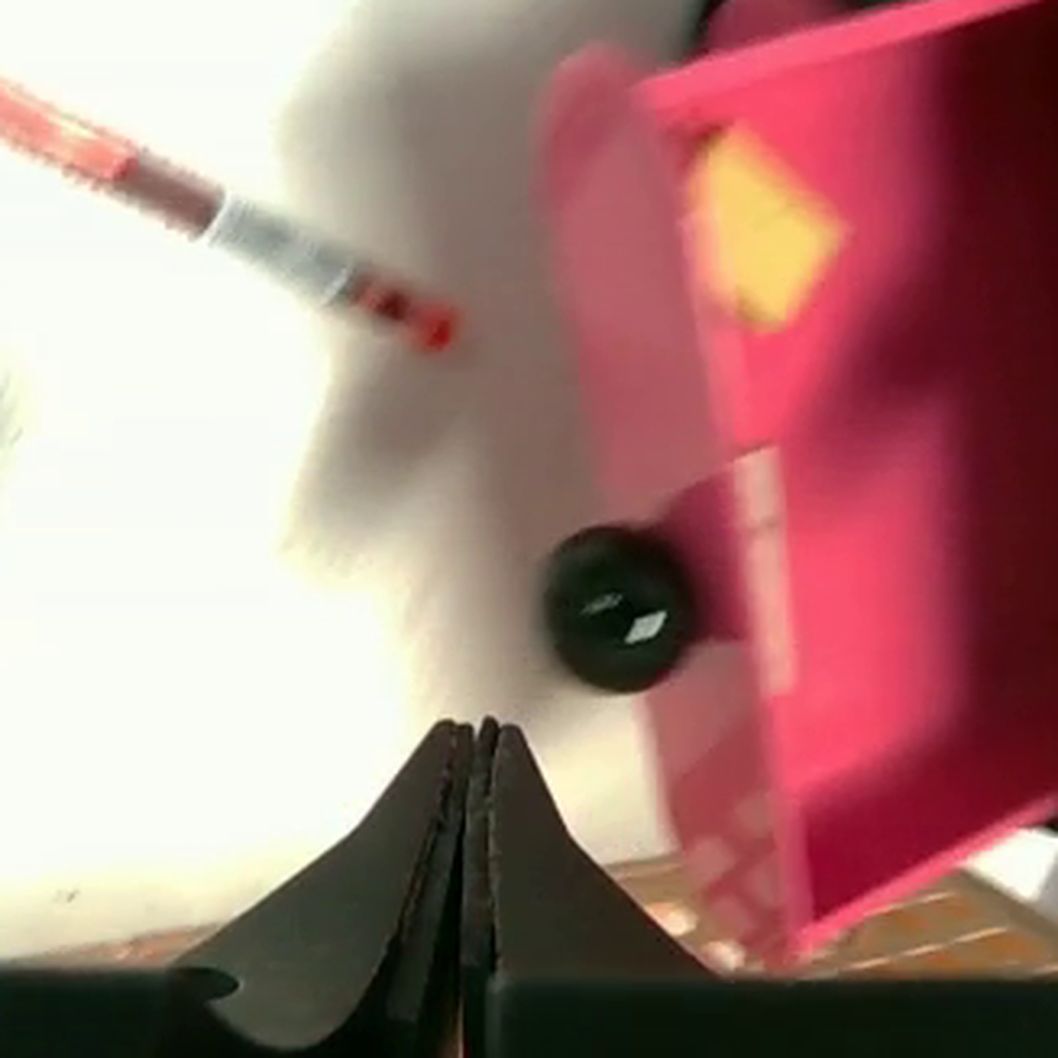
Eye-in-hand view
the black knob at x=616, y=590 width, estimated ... 3 centimeters.
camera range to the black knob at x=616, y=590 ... 22 centimeters.
